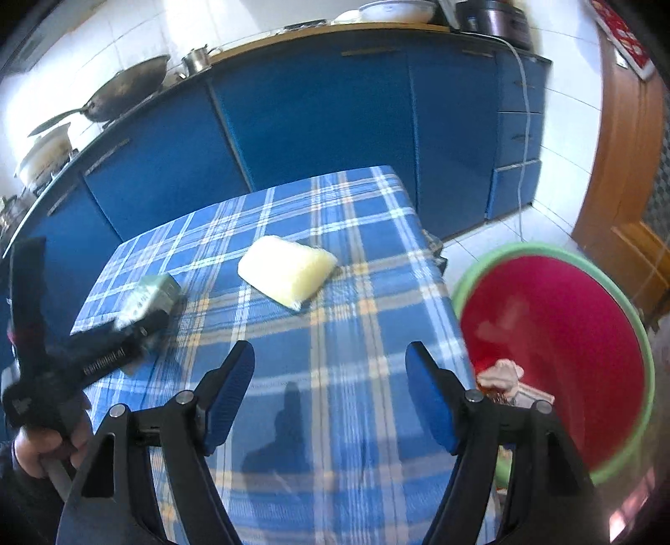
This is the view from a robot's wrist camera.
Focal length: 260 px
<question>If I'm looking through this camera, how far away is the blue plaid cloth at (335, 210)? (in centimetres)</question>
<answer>28.1 centimetres or so.</answer>
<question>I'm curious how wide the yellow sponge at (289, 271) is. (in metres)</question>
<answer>The yellow sponge at (289, 271): about 0.051 metres.</answer>
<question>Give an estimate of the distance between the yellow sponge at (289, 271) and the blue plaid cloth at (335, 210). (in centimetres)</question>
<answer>Estimated: 11.8 centimetres.</answer>
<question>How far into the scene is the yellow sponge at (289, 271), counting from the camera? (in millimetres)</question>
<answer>I'd say 193 millimetres.</answer>
